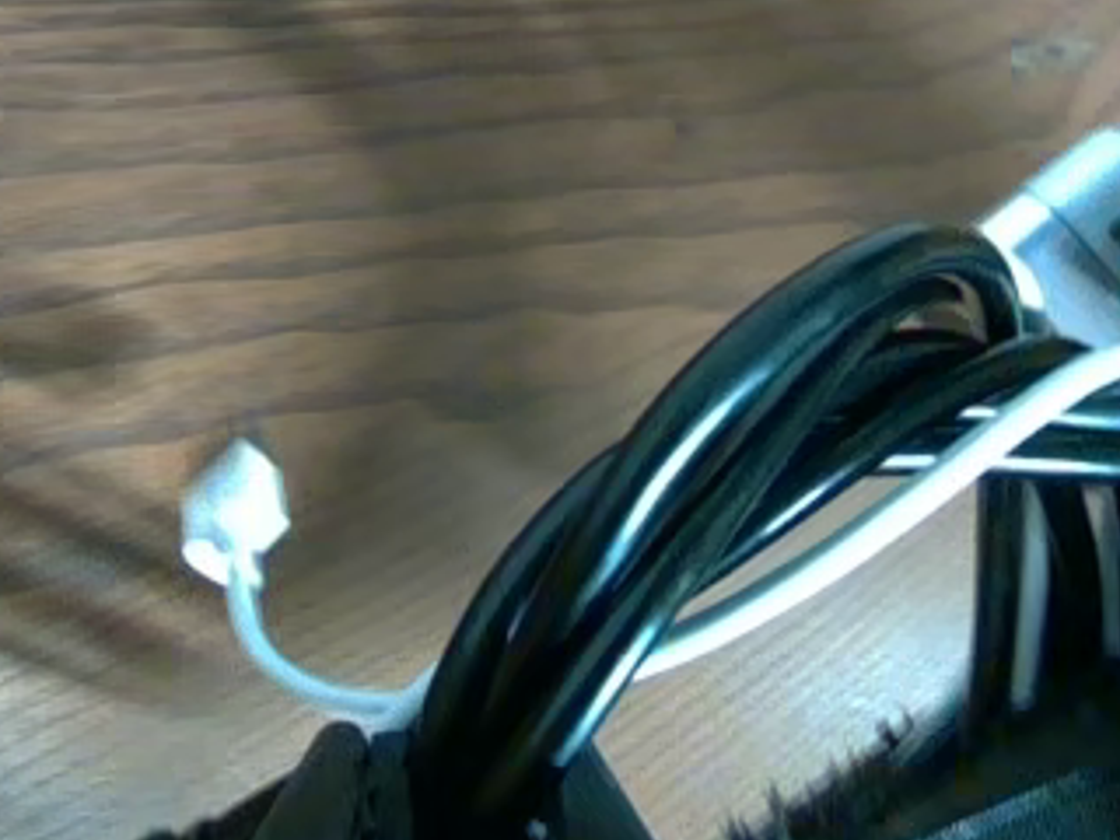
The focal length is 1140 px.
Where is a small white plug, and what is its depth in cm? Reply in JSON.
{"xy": [236, 498], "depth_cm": 20.1}
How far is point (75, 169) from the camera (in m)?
0.20
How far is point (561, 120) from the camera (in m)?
0.27
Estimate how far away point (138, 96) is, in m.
0.20
